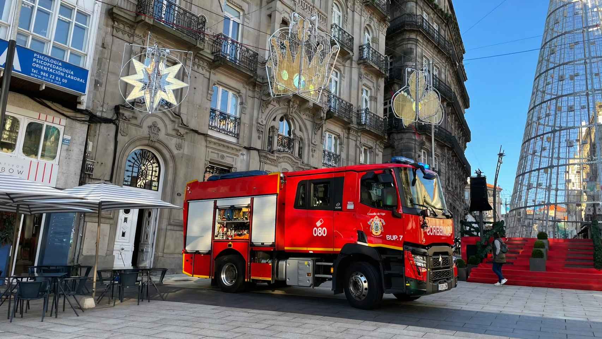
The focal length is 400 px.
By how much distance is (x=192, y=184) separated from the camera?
41.6 ft

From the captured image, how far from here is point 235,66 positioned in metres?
18.0

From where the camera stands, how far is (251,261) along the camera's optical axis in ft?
35.5

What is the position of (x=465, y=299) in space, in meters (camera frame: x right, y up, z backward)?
(4.51, -3.55, -10.98)

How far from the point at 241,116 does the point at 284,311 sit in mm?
12148

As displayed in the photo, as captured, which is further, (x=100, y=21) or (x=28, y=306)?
(x=100, y=21)

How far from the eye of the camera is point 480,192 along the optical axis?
2178cm

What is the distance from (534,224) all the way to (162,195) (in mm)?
23034

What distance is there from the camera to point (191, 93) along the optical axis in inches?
658

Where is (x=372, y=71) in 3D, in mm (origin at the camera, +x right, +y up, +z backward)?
(4856, 6630, -27281)

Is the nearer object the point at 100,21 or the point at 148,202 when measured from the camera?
the point at 148,202

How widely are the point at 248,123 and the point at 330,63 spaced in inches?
294

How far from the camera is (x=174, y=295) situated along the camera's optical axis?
10375mm

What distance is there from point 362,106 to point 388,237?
19339mm

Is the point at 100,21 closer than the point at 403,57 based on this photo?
Yes

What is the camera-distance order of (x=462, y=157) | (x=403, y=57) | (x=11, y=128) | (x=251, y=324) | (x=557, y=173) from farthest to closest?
(x=462, y=157) > (x=403, y=57) > (x=557, y=173) > (x=11, y=128) > (x=251, y=324)

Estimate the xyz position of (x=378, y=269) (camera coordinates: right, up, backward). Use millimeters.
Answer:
(1662, -2147, -8617)

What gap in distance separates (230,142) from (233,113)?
5.03ft

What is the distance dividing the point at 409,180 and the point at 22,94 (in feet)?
37.6

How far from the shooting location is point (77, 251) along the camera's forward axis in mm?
12891

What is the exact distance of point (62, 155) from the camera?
1287 centimetres

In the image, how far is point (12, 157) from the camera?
11898 mm

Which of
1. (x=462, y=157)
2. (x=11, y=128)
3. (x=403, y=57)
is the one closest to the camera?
(x=11, y=128)
